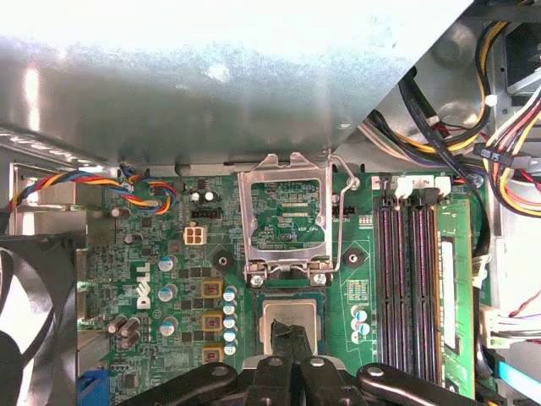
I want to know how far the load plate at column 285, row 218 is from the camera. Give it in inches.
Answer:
7.6 inches.
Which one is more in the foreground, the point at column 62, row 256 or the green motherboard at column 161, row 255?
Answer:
The point at column 62, row 256.
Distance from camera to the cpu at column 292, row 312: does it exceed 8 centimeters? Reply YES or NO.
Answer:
YES
